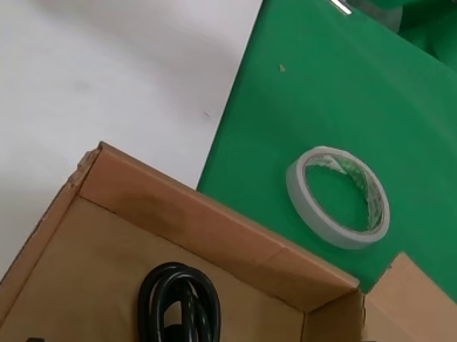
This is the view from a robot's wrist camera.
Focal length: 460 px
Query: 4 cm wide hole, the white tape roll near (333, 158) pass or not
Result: no
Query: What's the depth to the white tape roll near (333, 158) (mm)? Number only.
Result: 407
